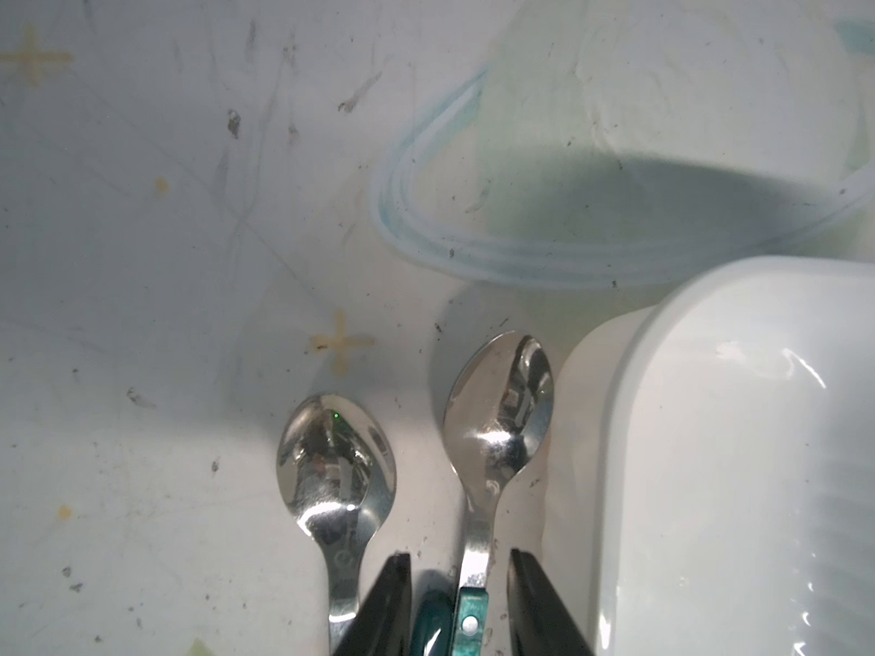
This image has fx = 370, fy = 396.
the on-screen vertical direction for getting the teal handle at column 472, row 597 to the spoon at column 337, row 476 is up
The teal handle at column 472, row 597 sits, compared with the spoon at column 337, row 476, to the right in the photo.
